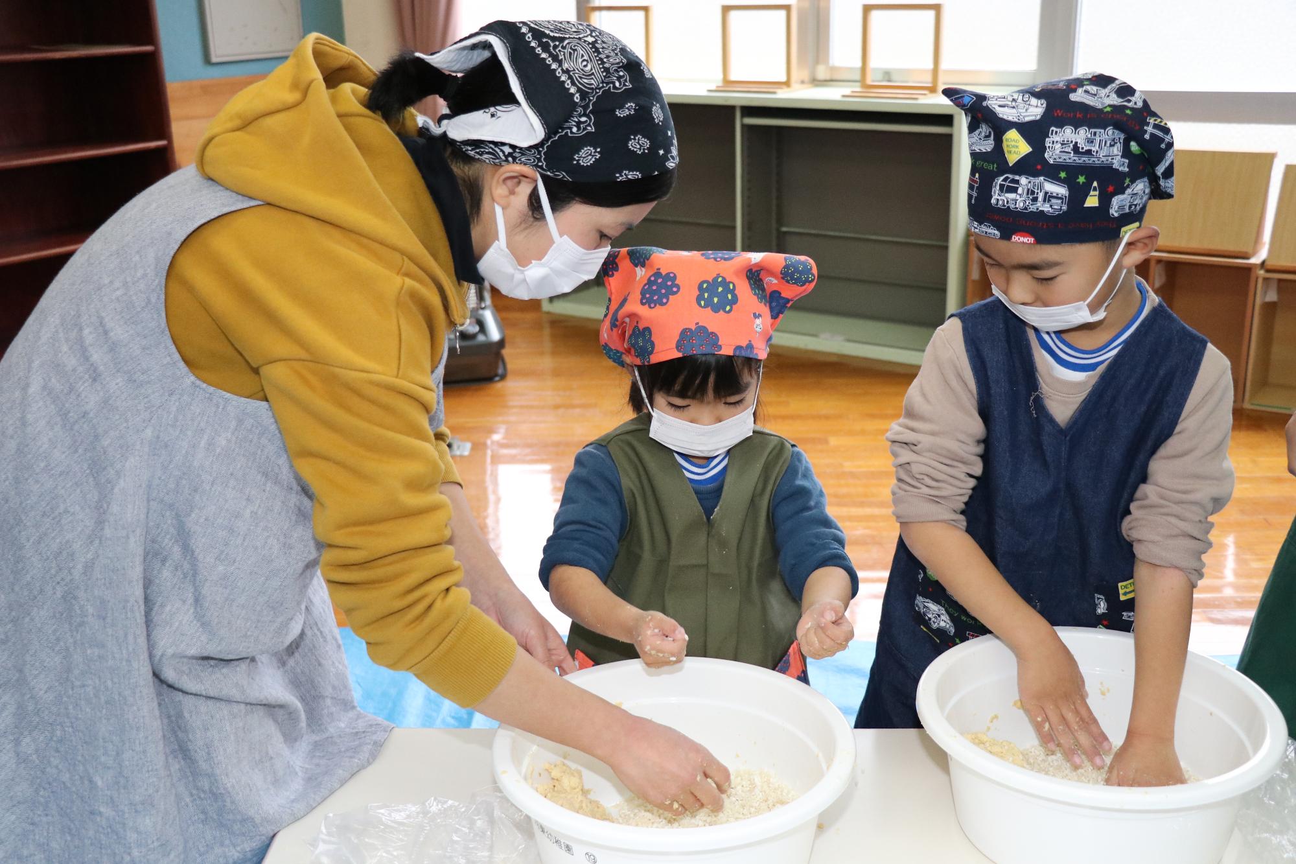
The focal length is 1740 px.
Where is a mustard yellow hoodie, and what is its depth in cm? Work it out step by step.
Pixel: (342, 350)
Edge pixels: (269, 76), (451, 698)
Apparent span = √((451 − 269)² + (698 − 76)²) = 648 px
True span ≈ 60.1 cm
Depth = focal length × true span ÷ apparent span = 1740 × 60.1 ÷ 648 = 161.4 cm
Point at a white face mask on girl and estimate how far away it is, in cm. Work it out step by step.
Pixel: (543, 270)
Edge pixels: (477, 264), (606, 256)
Apparent span = √((606 − 477)² + (264 − 256)²) = 129 px
True span ≈ 13.8 cm
Depth = focal length × true span ÷ apparent span = 1740 × 13.8 ÷ 129 = 186.1 cm
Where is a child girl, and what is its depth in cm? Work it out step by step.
Pixel: (696, 480)
Edge pixels: (688, 255), (704, 655)
Apparent span = √((704 − 688)² + (655 − 255)²) = 400 px
True span ≈ 51.4 cm
Depth = focal length × true span ÷ apparent span = 1740 × 51.4 ÷ 400 = 223.6 cm
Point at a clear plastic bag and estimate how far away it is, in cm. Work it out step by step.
Pixel: (430, 833)
Edge pixels: (316, 838), (531, 830)
Apparent span = √((531 − 316)² + (838 − 830)²) = 215 px
True span ≈ 21.9 cm
Depth = focal length × true span ÷ apparent span = 1740 × 21.9 ÷ 215 = 177.2 cm
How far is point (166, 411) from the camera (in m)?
1.626
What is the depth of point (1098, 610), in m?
2.079
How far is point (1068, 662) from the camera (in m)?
1.845
